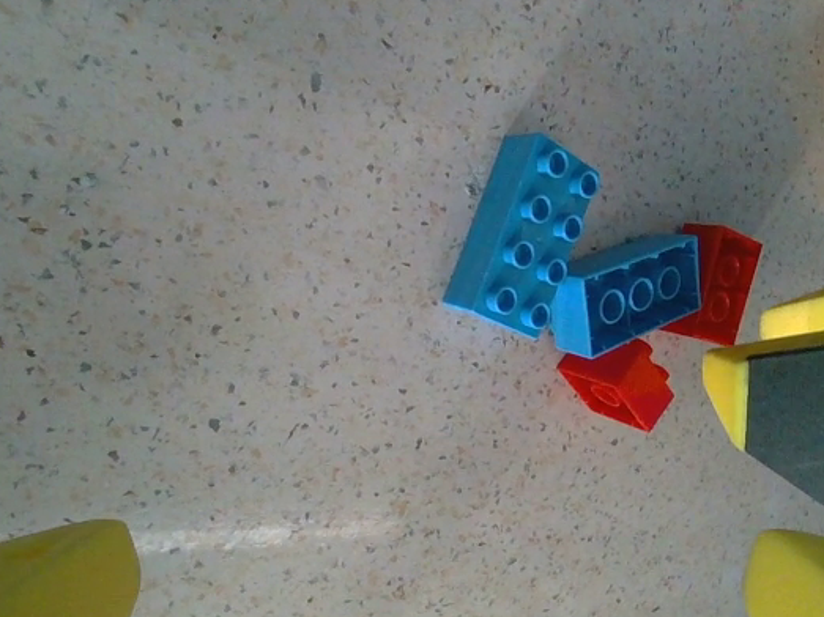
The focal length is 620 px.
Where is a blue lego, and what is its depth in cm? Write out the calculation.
Location: (527, 229)
Edges: (492, 320), (558, 145)
Size in pixels = sqrt((558 - 492)**2 + (320 - 145)**2) = 187 px
Real size ~ 6.1 cm
Distance from the camera = focal length * real size / size in pixels = 620 * 6.1 / 187 = 20.2 cm
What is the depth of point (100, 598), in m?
0.09
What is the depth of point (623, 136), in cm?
24.4
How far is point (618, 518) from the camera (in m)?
0.29
